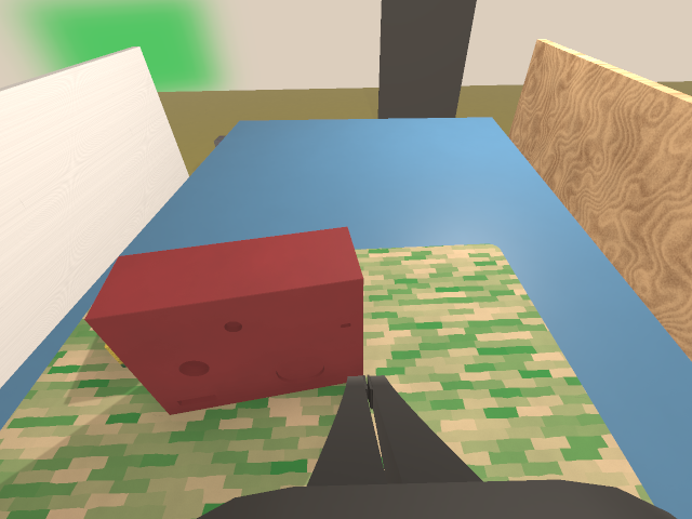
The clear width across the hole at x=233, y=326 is 13mm.
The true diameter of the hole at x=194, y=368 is 24mm.
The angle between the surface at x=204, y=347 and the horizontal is 90 deg.
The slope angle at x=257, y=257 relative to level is 0 deg.
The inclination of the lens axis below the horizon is 41 deg.
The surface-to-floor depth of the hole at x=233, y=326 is 5mm.
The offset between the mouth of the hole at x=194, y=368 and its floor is 10mm.
